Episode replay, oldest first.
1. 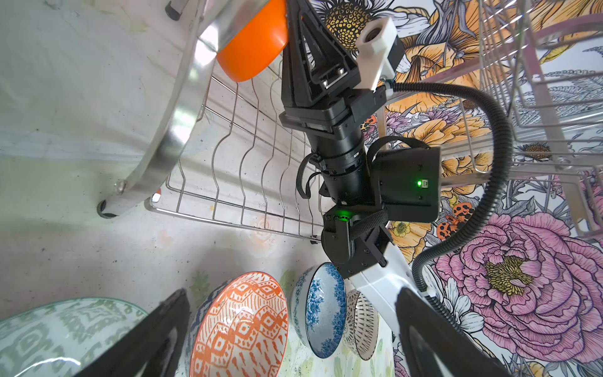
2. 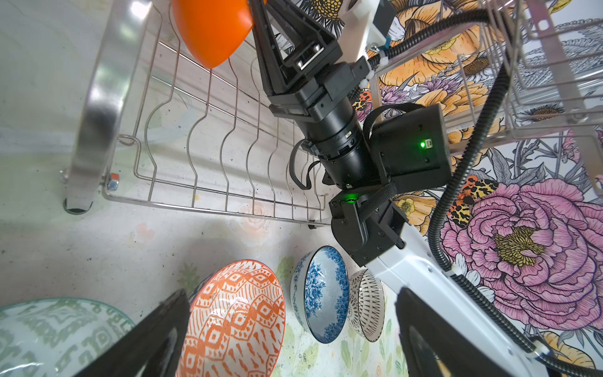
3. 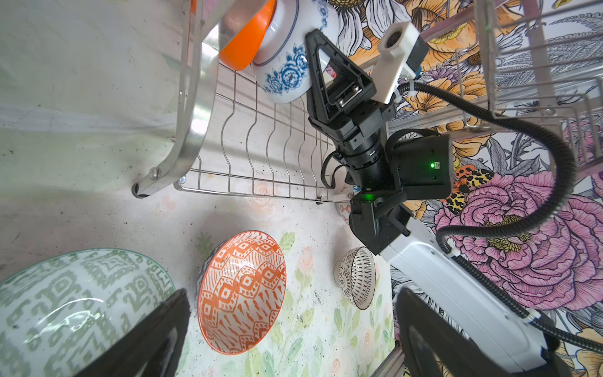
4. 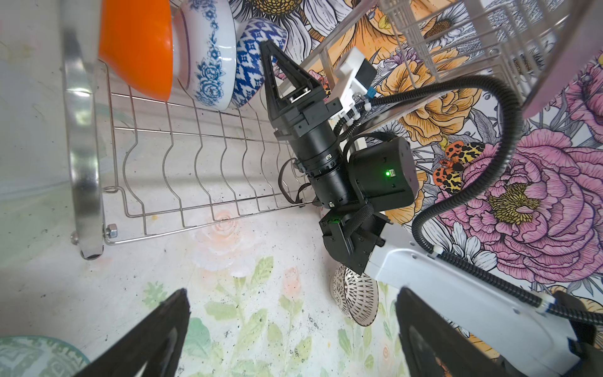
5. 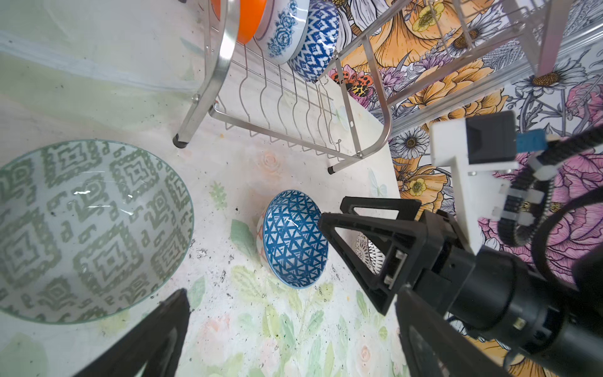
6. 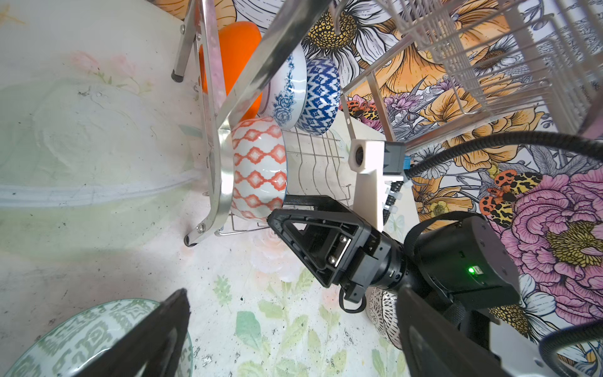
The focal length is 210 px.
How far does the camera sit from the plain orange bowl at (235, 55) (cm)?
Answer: 23 cm
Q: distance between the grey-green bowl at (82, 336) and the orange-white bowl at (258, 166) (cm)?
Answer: 20 cm
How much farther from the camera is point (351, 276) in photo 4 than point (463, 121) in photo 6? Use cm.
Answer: 15 cm
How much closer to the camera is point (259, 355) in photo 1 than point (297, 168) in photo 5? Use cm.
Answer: 16 cm
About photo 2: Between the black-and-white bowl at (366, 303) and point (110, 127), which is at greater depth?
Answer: the black-and-white bowl at (366, 303)
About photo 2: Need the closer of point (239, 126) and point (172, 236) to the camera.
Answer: point (172, 236)
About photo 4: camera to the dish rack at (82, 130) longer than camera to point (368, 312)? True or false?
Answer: false
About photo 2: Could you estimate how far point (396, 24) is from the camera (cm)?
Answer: 41 cm
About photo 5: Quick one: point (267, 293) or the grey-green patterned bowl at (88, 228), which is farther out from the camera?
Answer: point (267, 293)
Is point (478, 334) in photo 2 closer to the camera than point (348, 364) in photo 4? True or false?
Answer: true
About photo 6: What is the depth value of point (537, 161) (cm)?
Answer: 57 cm
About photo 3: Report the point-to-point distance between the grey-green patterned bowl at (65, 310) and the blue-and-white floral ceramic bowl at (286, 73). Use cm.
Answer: 27 cm
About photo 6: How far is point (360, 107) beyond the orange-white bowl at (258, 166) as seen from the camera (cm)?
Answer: 43 cm
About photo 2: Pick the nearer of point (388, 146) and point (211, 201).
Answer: point (388, 146)
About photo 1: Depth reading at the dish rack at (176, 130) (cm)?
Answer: 10 cm
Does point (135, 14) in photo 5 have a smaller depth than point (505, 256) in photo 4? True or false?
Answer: true
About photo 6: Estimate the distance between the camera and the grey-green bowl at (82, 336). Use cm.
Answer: 18 cm
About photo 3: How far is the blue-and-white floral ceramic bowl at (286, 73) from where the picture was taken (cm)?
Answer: 22 cm
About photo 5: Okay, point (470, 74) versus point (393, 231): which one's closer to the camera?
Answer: point (393, 231)
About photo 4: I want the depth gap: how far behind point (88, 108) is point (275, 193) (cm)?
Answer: 28 cm
